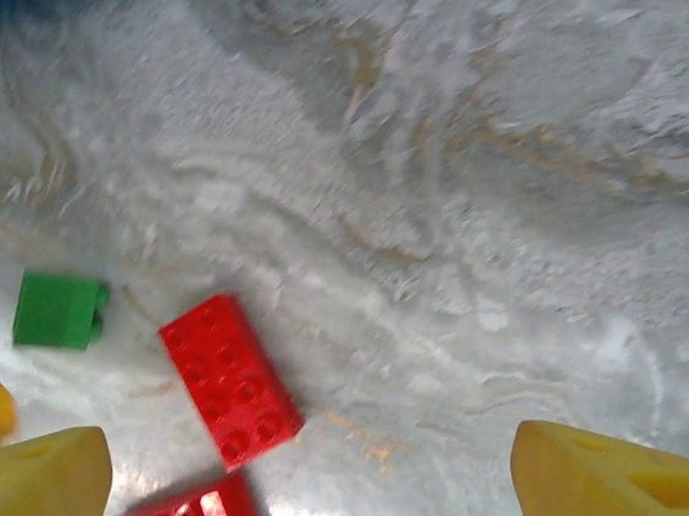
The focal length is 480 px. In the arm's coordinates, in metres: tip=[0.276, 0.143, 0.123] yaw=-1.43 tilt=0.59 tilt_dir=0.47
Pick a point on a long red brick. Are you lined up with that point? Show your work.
Long red brick: pixel (231, 380)
Spot straight below the gripper: (367, 380)
Offset right in the picture ≈ -0.051 m
Offset up in the picture ≈ 0.002 m
Picture right, in the arm's axes = (cos(yaw), sin(yaw)) = (cos(-1.43), sin(-1.43)) = (0.140, -0.990)
Picture up, in the arm's axes = (-sin(yaw), cos(yaw)) = (0.990, 0.140)
Move = offset right × picture right + offset up × picture up = -0.051 × (0.140, -0.990) + 0.002 × (0.990, 0.140) = (-0.005, 0.051) m
New position = tip + move = (0.276, 0.143) + (-0.005, 0.051) = (0.271, 0.194) m
Length of the move = √((-0.005)² + 0.051²) = 0.051 m
Lined up (within 0.02 m)? 0.051 ≥ 0.02, so no
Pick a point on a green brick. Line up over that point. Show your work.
Green brick: pixel (58, 311)
Spot straight below the gripper: (367, 380)
Offset right in the picture ≈ -0.126 m
Offset up in the picture ≈ 0.030 m
Picture right, in the arm's axes = (cos(yaw), sin(yaw)) = (cos(-1.43), sin(-1.43)) = (0.140, -0.990)
Picture up, in the arm's axes = (-sin(yaw), cos(yaw)) = (0.990, 0.140)
Move = offset right × picture right + offset up × picture up = -0.126 × (0.140, -0.990) + 0.030 × (0.990, 0.140) = (0.012, 0.129) m
New position = tip + move = (0.276, 0.143) + (0.012, 0.129) = (0.288, 0.272) m
Length of the move = √(0.012² + 0.129²) = 0.130 m
Lined up before moving (within 0.02 m)? 0.130 ≥ 0.02, so no
